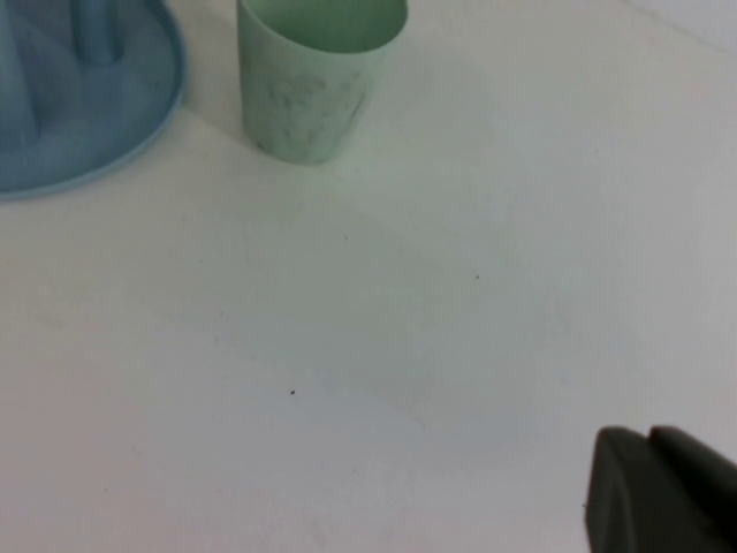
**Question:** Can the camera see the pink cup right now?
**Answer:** no

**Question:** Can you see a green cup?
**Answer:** yes

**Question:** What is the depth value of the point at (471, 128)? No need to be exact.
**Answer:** The depth is 16 in.

